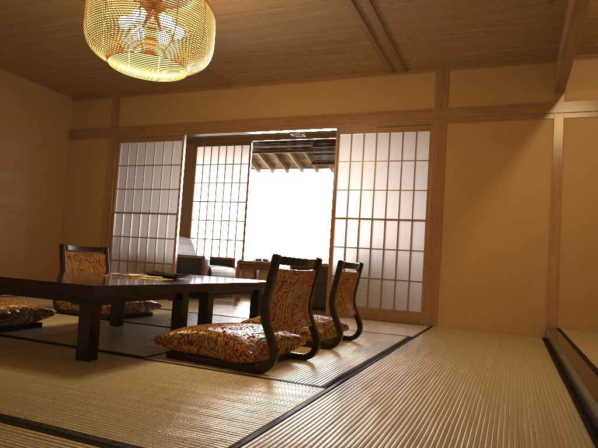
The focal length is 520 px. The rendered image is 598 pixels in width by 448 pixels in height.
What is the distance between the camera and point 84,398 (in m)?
1.77

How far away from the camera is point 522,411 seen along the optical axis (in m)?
1.98

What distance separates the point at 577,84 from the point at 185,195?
218 inches

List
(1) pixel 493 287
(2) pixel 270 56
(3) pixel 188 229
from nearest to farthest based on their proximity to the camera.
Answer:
(1) pixel 493 287 < (2) pixel 270 56 < (3) pixel 188 229

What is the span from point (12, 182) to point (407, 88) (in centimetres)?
461

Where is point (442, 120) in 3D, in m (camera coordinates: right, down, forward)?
(1.38, -1.10, 4.97)

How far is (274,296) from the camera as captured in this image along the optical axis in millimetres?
2392

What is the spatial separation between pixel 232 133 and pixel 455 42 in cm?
261

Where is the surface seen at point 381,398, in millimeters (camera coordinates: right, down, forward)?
(322, 646, 2032)

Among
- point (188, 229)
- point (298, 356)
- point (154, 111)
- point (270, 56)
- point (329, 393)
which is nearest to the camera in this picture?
point (329, 393)

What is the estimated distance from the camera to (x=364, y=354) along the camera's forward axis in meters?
3.05

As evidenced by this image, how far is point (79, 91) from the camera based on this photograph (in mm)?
6556

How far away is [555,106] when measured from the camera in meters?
4.60

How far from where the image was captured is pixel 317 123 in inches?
215

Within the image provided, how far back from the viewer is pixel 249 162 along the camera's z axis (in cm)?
767

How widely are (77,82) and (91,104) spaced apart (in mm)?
533

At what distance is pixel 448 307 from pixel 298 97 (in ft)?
8.83

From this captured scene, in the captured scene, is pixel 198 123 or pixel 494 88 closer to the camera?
pixel 494 88

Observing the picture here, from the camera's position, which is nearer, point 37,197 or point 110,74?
point 110,74

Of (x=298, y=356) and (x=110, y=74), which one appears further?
(x=110, y=74)

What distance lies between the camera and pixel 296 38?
4604 mm

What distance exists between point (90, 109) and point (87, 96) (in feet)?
0.62

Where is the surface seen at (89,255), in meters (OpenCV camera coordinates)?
(-1.79, 0.18, 4.40)
